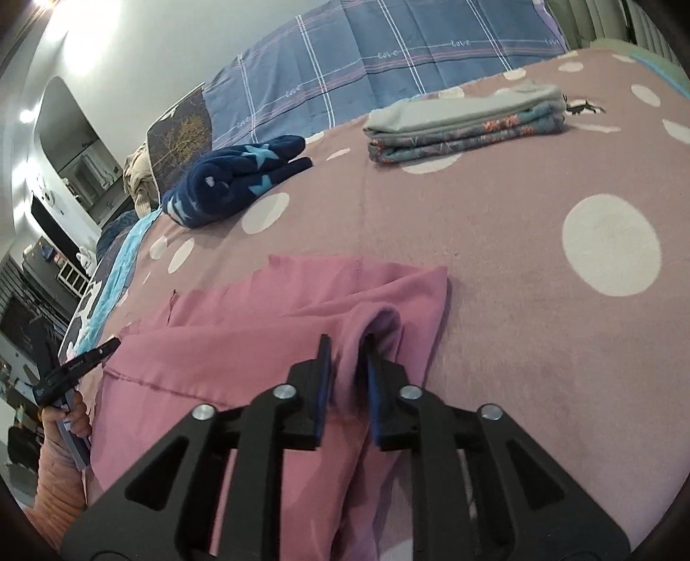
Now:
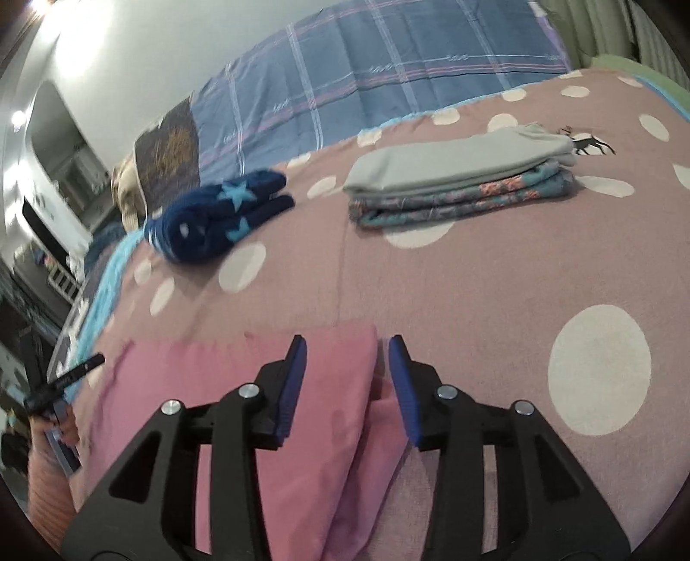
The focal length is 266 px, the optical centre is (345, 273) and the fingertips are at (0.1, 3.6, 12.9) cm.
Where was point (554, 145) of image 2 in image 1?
[545, 91]
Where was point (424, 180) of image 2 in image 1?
[434, 121]
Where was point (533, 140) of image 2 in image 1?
[527, 92]
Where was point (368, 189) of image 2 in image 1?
[385, 130]
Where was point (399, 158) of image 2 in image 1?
[411, 109]
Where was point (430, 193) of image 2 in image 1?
[439, 131]
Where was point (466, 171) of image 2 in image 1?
[470, 113]
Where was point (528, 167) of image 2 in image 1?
[523, 108]
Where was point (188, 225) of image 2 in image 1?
[213, 178]
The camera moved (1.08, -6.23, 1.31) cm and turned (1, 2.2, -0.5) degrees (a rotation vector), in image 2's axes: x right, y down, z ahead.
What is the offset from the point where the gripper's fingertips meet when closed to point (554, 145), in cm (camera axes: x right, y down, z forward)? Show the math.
In image 1: (545, 91)
Lens distortion: too large to triangulate
Estimated depth ~ 15.3 cm
Right of the camera ~ 17.8 cm
Down from the camera ~ -10.9 cm
Offset = (right, down, depth) - fingertips = (17.8, -10.9, 15.3) - (0.1, 3.6, 12.9) = (17.7, -14.5, 2.4) cm
Is that point where the fingertips would close? no
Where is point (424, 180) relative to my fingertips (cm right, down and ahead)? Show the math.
In image 1: (434, 121)
Lens distortion: too large to triangulate
Estimated depth ~ 20.6 cm
Right of the camera ~ 6.6 cm
Down from the camera ~ -7.8 cm
Offset = (right, down, depth) - fingertips = (6.6, -7.8, 20.6) - (0.1, 3.6, 12.9) = (6.5, -11.4, 7.7) cm
Is that point where the fingertips would close? no
